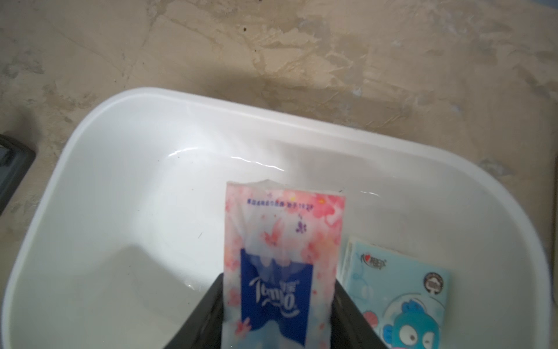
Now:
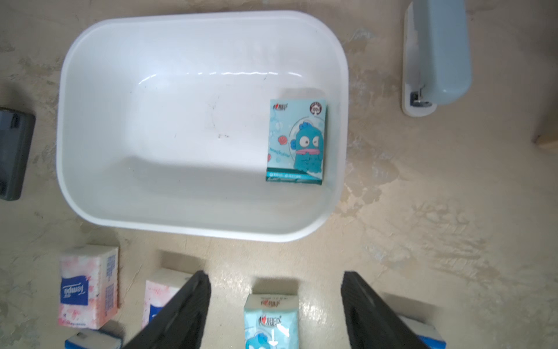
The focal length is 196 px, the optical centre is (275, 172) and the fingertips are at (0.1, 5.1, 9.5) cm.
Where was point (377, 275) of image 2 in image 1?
out of view
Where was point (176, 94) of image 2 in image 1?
[215, 179]
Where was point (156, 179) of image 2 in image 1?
[157, 291]
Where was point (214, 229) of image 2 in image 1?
out of view
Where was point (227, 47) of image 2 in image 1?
[308, 153]
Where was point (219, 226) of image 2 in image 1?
out of view
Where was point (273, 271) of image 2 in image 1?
out of view
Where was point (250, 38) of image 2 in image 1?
[355, 158]
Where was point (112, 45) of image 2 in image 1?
[153, 113]
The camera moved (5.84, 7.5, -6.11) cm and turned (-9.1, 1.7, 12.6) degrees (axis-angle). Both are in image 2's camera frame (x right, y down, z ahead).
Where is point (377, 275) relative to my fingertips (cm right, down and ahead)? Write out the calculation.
Same point in image 1: out of view, so can't triangulate
Depth ≈ 20.5 cm
Right of the camera ≈ 10.6 cm
Down from the camera ≈ 10.1 cm
From the fingertips = (right, down, depth) - fingertips = (10.6, 10.1, 20.5) - (0.1, 5.1, 9.5) = (10.5, 5.0, 11.0) cm
If I closed now, would that point be between the fingertips? no
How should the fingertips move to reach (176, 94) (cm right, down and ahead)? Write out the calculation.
Same point in image 1: (215, 179)
Lens distortion: small, but non-square pixels can throw off triangulation
Depth ≈ 22.7 cm
Right of the camera ≈ -11.5 cm
Down from the camera ≈ -8.4 cm
From the fingertips = (right, down, depth) - fingertips = (-11.5, -8.4, 22.7) - (0.1, 5.1, 9.5) = (-11.6, -13.5, 13.2) cm
If I closed now, would that point be between the fingertips? no
